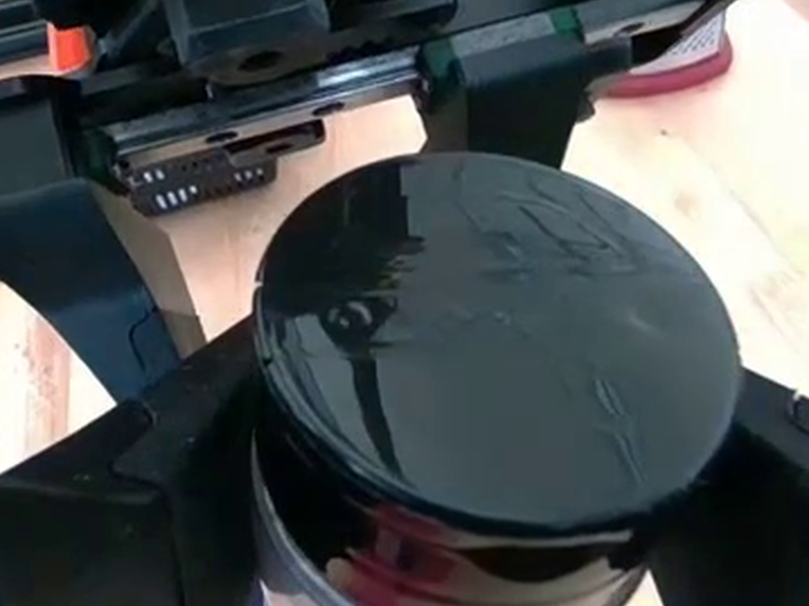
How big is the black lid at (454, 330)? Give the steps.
Physical size ≈ 4.8 cm
Endpoints: (262, 266), (728, 422)
Apparent size = sqrt((728 - 262)^2 + (422 - 266)^2) = 491 px
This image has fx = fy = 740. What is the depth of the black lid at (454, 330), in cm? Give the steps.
Distance = focal length * physical size / apparent size = 740 * 4.8 / 491 = 7.2 cm
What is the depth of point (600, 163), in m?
0.41
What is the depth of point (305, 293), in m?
0.08
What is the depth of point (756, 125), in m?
0.42
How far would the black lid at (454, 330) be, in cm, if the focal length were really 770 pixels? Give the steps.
Distance = focal length * physical size / apparent size = 770 * 4.8 / 491 = 7.5 cm
